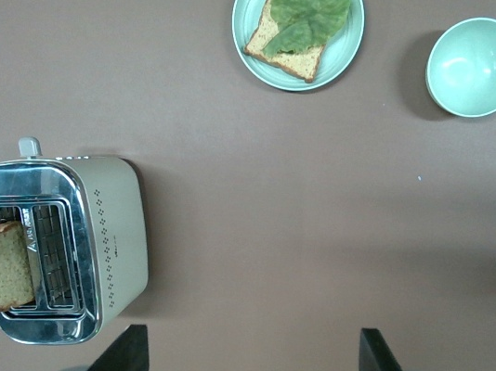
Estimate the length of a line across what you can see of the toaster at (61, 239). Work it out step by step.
Physical span ≈ 24.9 cm
Opposite edges: (55, 158), (70, 343)
Span in pixels = √((70 - 55)² + (343 - 158)²) = 186 px
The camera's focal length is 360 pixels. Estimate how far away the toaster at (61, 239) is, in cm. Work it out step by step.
Distance from the camera = focal length × physical span / span in pixels = 360 × 24.9 / 186 = 48.2 cm
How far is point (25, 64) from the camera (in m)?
0.595
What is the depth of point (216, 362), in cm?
67.0
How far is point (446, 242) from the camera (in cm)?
60.4
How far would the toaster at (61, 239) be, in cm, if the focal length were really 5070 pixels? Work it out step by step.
Distance from the camera = focal length × physical span / span in pixels = 5070 × 24.9 / 186 = 678.7 cm
